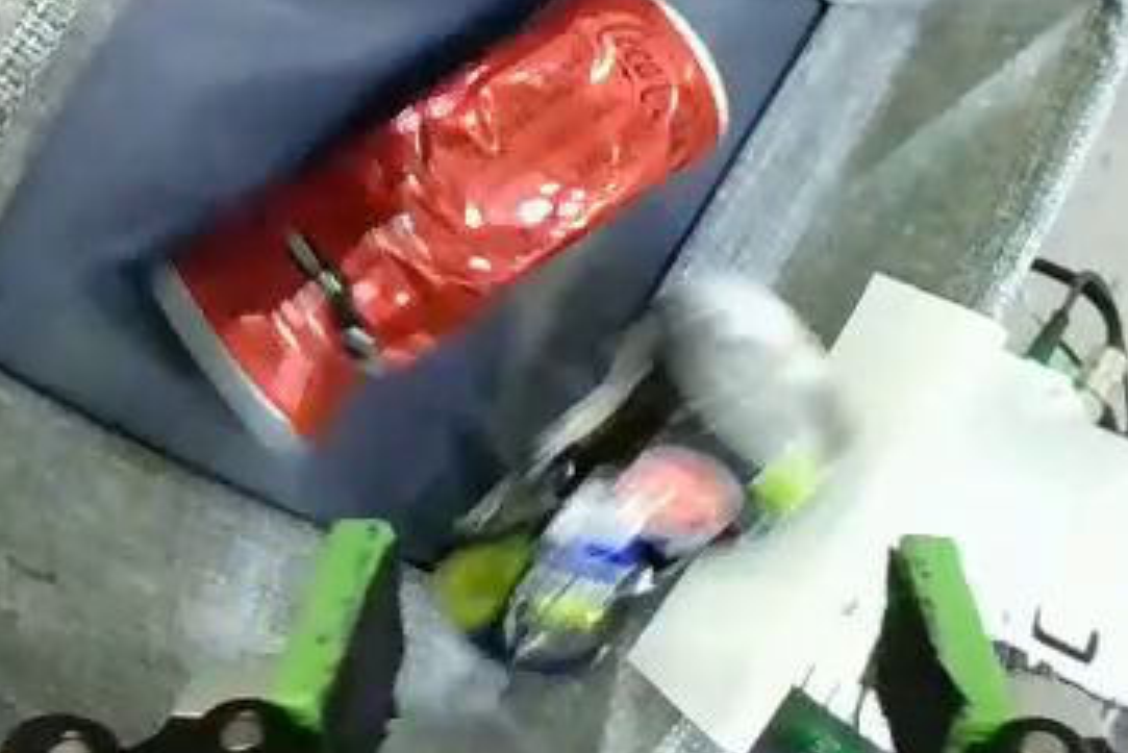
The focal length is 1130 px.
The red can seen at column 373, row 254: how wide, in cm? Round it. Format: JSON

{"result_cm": 4}

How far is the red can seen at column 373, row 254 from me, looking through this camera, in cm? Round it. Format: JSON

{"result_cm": 23}

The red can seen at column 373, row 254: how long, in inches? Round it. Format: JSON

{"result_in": 5}

